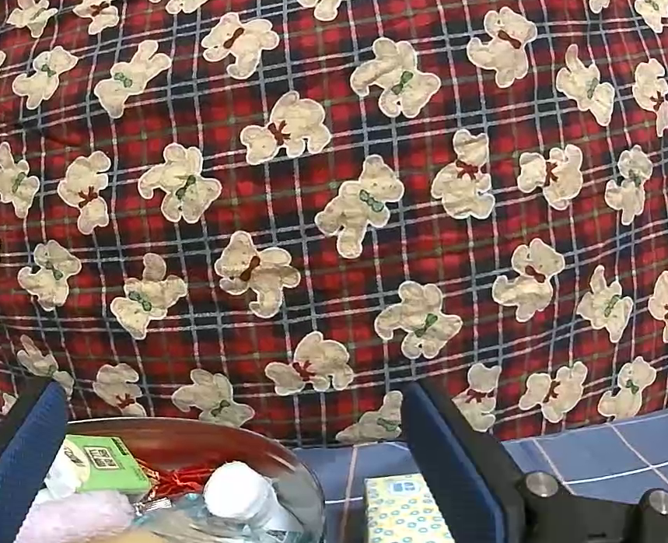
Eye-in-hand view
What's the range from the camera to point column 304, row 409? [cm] About 43.0 centimetres.
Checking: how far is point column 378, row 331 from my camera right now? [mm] Depth: 417 millimetres.
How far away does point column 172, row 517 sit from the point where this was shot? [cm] The depth is 25.5 centimetres.
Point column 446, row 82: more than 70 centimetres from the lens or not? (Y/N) N
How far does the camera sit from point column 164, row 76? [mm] 387 millimetres from the camera.
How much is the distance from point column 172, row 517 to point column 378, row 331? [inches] It comes to 9.2 inches.
